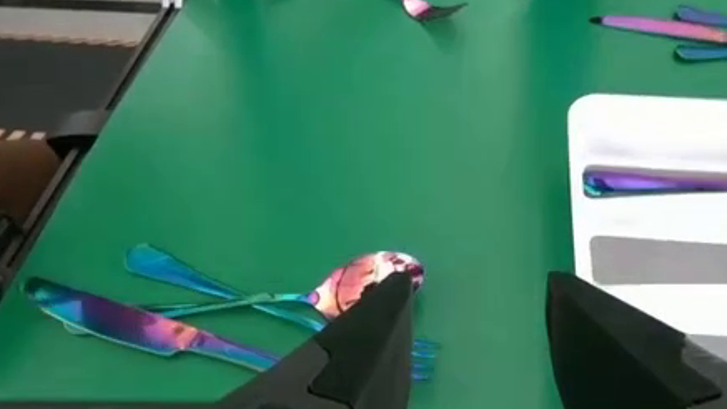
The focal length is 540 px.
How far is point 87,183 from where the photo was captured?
385mm

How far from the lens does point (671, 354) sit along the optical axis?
0.066 meters

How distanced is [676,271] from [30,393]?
35.5cm

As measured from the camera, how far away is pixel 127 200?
37.3cm

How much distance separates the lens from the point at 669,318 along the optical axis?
0.879ft

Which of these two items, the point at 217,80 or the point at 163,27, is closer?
the point at 217,80

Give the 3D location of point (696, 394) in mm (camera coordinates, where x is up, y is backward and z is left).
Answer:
(-22, -56, -38)

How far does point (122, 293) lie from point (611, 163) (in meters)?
0.312

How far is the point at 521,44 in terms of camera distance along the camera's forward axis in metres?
0.427

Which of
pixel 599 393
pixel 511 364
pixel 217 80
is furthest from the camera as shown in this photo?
pixel 217 80

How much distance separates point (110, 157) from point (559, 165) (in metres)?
0.311

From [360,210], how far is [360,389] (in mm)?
285

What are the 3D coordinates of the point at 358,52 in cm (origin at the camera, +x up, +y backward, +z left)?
(12.5, -44.2, 0.3)

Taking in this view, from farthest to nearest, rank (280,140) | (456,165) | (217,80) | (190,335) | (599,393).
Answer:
(217,80), (280,140), (456,165), (190,335), (599,393)

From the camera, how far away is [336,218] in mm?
345

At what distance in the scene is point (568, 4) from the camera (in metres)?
0.453

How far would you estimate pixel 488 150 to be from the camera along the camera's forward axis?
0.364m

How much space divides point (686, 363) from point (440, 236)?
264 mm

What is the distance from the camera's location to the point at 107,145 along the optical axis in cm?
40.6

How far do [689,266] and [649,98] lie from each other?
0.105 m

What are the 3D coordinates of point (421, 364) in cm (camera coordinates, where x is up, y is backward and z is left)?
(-8.4, -28.1, -3.1)

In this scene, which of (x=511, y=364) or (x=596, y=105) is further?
(x=596, y=105)

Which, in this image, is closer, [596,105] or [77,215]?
[596,105]
